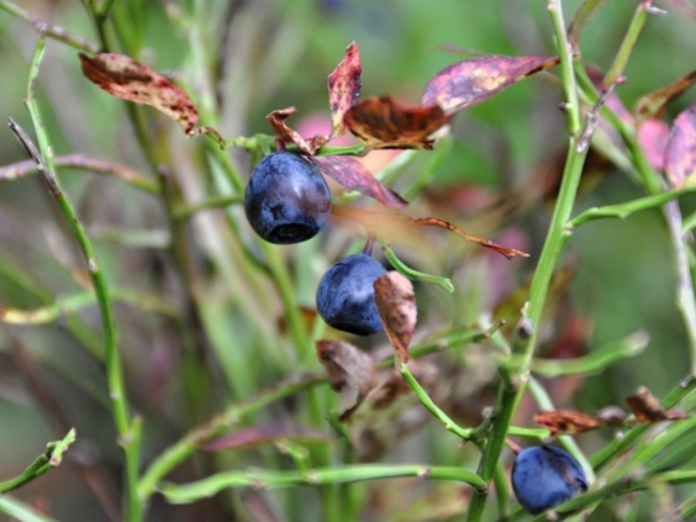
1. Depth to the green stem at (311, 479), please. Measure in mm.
That's 113 mm.
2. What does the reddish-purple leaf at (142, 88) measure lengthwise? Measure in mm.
My estimate is 13 mm.
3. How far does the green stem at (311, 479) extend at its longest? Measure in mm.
It's about 29 mm long.
